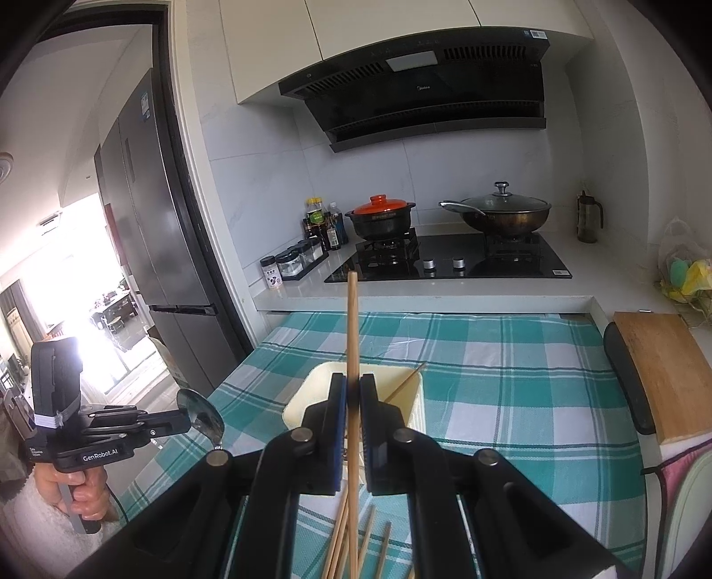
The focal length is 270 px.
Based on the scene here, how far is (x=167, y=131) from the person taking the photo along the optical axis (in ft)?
1.977

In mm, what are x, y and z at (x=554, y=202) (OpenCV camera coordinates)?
(827, -429, 822)

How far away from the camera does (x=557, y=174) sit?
0.760 meters

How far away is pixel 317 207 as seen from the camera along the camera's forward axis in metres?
1.180

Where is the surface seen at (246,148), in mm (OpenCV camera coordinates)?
(-388, -594, 838)

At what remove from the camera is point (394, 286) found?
2.421 ft

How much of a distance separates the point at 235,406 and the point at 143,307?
7.693 ft

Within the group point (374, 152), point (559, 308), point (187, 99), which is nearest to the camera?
point (559, 308)

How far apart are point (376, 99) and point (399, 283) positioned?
27.06 inches

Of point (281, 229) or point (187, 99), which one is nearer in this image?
point (187, 99)

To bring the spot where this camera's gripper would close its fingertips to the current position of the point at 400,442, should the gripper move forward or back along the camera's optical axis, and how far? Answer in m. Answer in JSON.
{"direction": "back", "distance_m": 0.053}

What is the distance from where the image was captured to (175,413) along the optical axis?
201 millimetres

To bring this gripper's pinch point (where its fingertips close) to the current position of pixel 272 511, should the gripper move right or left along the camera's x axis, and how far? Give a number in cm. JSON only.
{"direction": "left", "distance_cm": 1.9}

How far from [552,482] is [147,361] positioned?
482.0cm

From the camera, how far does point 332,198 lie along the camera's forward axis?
122.7 centimetres

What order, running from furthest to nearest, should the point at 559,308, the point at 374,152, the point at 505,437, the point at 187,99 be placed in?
1. the point at 374,152
2. the point at 187,99
3. the point at 559,308
4. the point at 505,437

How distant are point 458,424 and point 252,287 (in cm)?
78.6

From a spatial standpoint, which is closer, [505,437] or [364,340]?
[505,437]

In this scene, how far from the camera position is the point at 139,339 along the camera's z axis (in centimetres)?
384.2

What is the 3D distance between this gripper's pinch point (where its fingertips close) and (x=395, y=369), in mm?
241

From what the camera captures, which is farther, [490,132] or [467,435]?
[490,132]

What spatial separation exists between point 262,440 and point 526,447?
1.440ft

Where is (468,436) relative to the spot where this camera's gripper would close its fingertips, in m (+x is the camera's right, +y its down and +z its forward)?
(0.178, 0.158, 0.225)

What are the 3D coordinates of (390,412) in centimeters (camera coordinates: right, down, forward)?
(1.5, 3.9, 9.7)

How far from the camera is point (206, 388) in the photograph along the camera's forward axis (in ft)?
4.819

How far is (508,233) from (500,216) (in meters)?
0.067

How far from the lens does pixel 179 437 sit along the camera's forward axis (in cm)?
46.2
